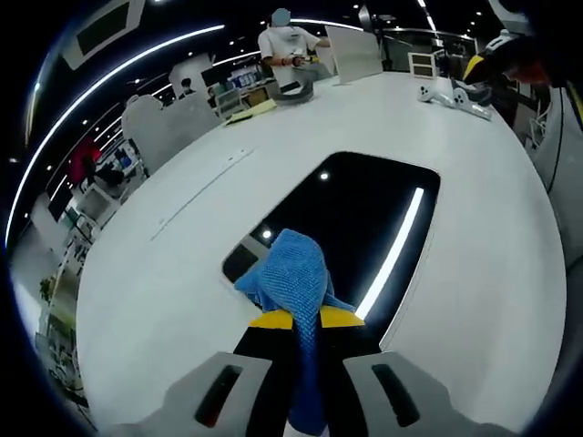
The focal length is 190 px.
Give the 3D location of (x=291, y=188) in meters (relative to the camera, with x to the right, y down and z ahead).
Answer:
(-0.015, -0.046, 0.250)

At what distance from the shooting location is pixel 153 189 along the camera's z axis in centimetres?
48.9

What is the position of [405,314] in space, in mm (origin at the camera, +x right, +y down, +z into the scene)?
(73, 65, 112)

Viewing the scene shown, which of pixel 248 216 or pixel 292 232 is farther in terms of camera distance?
pixel 248 216

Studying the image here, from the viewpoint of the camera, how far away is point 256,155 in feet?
1.205

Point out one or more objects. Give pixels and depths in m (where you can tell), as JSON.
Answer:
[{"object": "dark rectangular mirror", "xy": [364, 218]}, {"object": "white table", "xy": [163, 263], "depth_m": 0.222}, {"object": "person", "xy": [289, 45]}, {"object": "blue cleaning cloth", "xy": [289, 279], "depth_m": 0.112}, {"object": "yellow sheet", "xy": [250, 111]}, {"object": "white board", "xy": [353, 51]}]

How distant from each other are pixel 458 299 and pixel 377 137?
0.279 meters

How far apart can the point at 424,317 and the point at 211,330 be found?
6.96 inches

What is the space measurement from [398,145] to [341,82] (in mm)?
835

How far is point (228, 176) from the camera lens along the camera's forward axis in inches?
13.30

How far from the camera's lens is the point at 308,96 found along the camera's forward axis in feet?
2.042

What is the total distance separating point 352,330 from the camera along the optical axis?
0.076m

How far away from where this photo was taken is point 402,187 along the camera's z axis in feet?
0.622

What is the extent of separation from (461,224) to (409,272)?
0.083 meters

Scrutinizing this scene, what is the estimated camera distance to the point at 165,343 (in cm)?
13.6

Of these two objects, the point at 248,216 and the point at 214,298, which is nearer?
the point at 214,298

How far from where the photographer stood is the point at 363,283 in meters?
0.135

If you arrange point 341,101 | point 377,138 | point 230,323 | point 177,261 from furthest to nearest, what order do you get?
point 341,101, point 377,138, point 177,261, point 230,323
